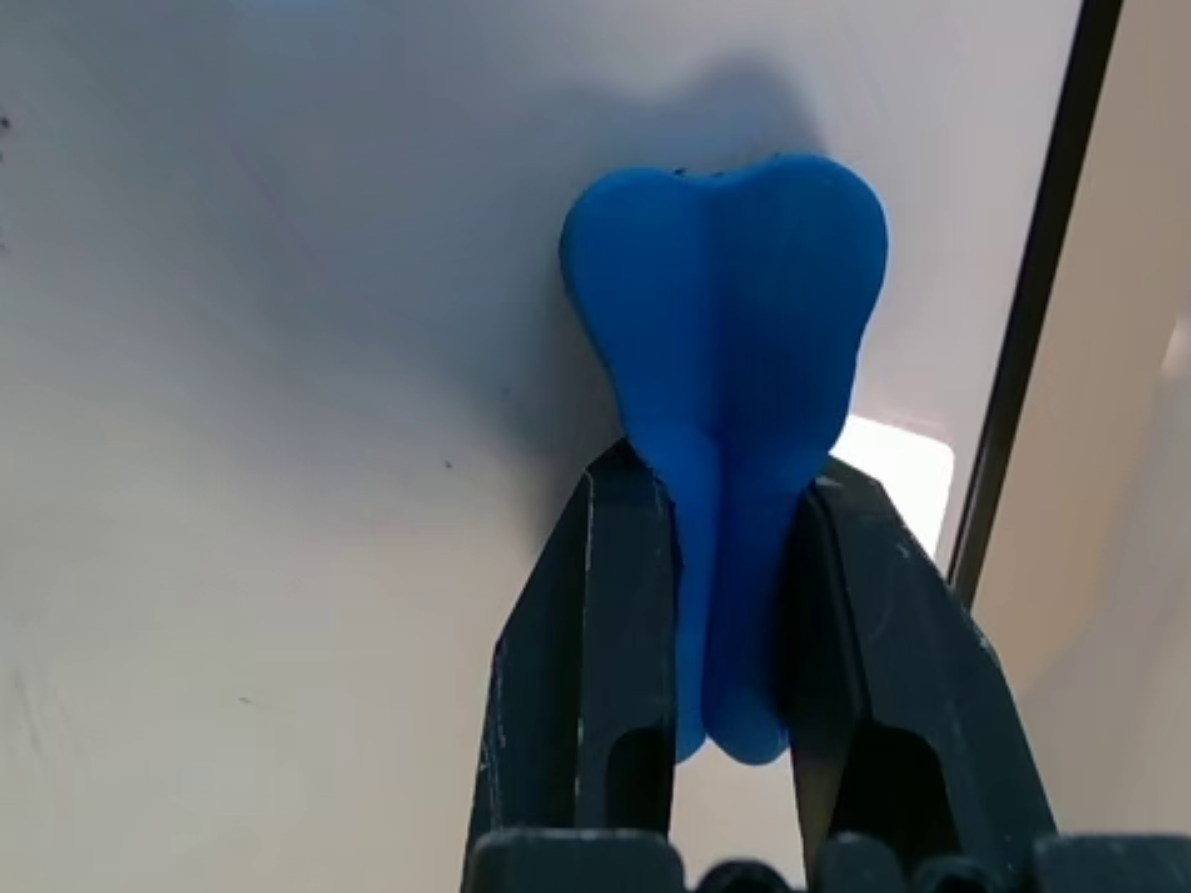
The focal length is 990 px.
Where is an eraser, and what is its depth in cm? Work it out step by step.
Pixel: (724, 343)
Edges: (718, 174), (769, 762)
Apparent size = √((769 - 718)² + (762 - 174)²) = 590 px
Physical size ≈ 6.7 cm
Depth = focal length · physical size / apparent size = 990 · 6.7 / 590 = 11.2 cm
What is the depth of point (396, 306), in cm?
12.8
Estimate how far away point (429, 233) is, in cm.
12.5
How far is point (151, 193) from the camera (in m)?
0.116
